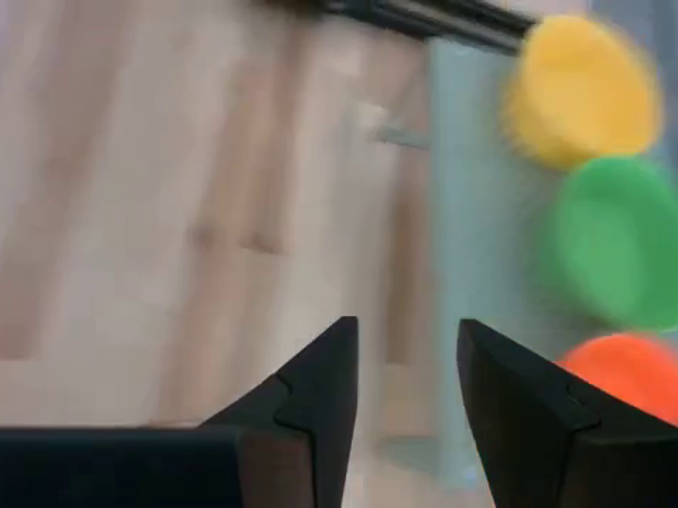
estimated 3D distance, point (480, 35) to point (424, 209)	9.4 in.
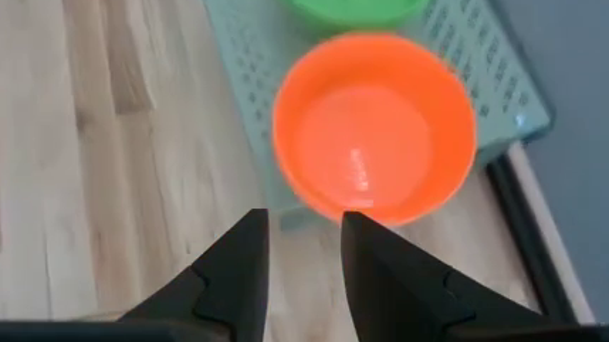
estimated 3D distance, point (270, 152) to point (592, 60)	11.6 in.
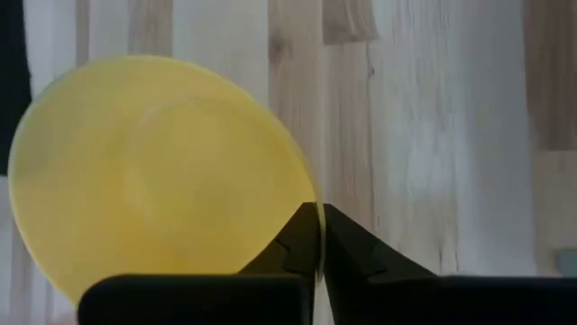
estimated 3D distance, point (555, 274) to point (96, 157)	10.4 in.
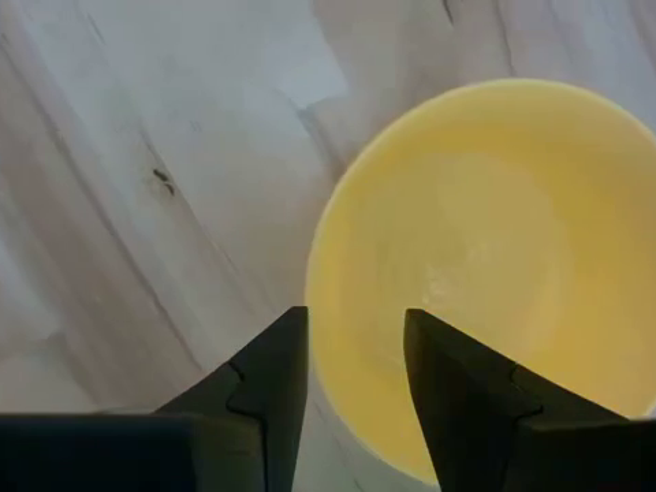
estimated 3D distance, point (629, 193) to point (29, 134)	8.1 in.
